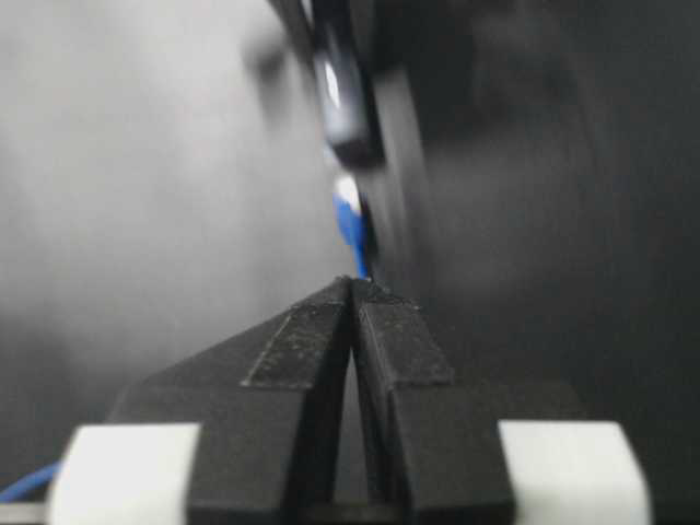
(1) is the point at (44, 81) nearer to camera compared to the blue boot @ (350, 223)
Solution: no
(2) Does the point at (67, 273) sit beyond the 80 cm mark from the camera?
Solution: no
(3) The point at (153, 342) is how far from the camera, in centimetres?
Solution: Roughly 34.4 cm from the viewpoint.
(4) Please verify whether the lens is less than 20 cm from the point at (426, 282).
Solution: no
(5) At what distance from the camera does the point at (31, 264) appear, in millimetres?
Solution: Depth: 382 mm.
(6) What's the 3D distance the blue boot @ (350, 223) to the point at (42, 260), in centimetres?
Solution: I'd say 17.3 cm.
